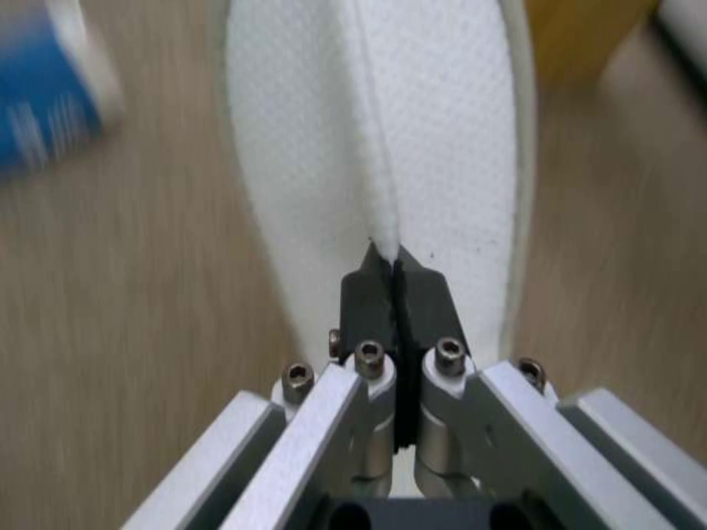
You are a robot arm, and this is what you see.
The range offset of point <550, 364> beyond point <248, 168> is 18.0 centimetres.
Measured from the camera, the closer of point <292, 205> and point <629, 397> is point <292, 205>.
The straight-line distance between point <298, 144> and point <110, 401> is 21.7 centimetres.
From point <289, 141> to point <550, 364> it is 31.1 centimetres.
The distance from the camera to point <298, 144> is 15.7 centimetres.
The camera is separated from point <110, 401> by 25.9 centimetres.
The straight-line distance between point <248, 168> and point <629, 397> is 40.4 centimetres.
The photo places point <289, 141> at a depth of 15.8 centimetres.
